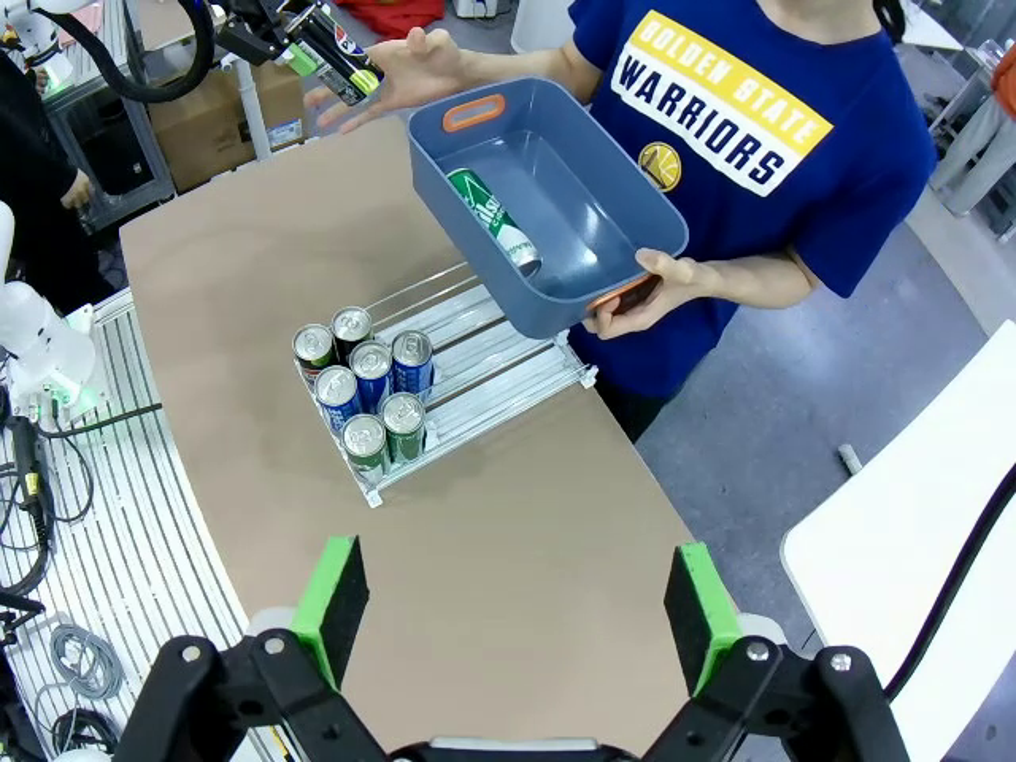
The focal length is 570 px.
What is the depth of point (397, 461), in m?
0.74
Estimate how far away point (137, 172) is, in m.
1.66
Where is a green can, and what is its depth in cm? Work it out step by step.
Pixel: (404, 413)
Opposite edges: (386, 431), (425, 422)
Apparent span = √((425 − 386)² + (431 − 422)²) = 40 px
Actual span ≈ 4.6 cm
Depth = focal length × actual span / apparent span = 570 × 4.6 / 40 = 65.5 cm
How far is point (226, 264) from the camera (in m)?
0.86
